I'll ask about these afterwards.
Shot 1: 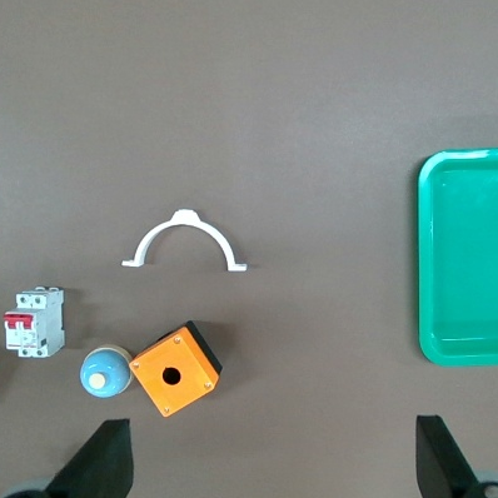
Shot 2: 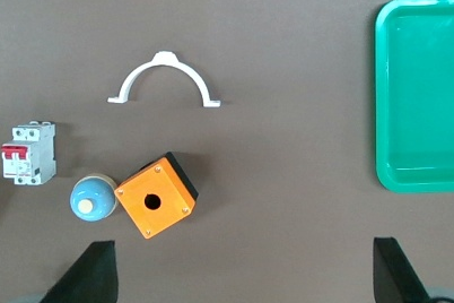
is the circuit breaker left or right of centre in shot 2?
left

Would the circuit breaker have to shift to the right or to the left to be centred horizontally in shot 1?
right

